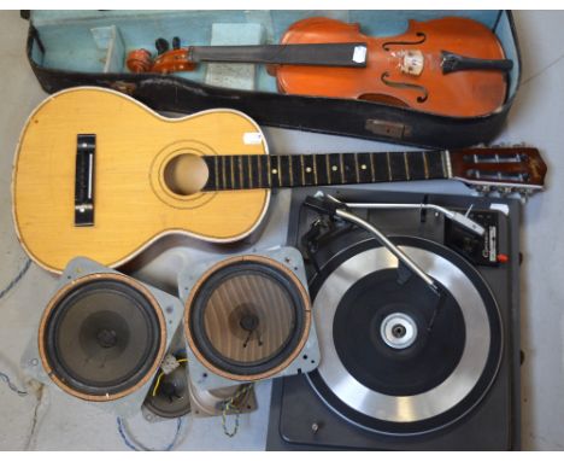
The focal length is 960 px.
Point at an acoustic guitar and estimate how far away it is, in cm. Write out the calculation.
Position in the image: (189, 174)
Edge pixels: (12, 185), (540, 163)
Size in pixels = √((540 - 12)² + (185 - 163)²) = 528 px
Actual size ≈ 83.1 cm
Distance from the camera = focal length × actual size / size in pixels = 960 × 83.1 / 528 = 151.1 cm
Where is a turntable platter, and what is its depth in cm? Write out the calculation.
Position in the image: (403, 337)
Edge pixels: (330, 262), (473, 407)
Size in pixels = √((473 - 330)² + (407 - 262)²) = 204 px
Actual size ≈ 29.4 cm
Distance from the camera = focal length × actual size / size in pixels = 960 × 29.4 / 204 = 138.4 cm
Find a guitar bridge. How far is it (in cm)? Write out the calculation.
Position in the image: (84, 180)
Edge pixels: (83, 226), (86, 134)
Size in pixels = √((86 - 83)² + (226 - 134)²) = 92 px
Actual size ≈ 14.4 cm
Distance from the camera = focal length × actual size / size in pixels = 960 × 14.4 / 92 = 150.3 cm
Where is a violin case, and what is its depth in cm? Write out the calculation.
Position in the image: (246, 86)
Edge pixels: (29, 42), (510, 104)
Size in pixels = √((510 - 29)² + (104 - 42)²) = 485 px
Actual size ≈ 80.1 cm
Distance from the camera = focal length × actual size / size in pixels = 960 × 80.1 / 485 = 158.5 cm
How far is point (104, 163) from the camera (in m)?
1.513
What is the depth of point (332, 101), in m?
1.514
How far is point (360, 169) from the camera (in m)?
1.507
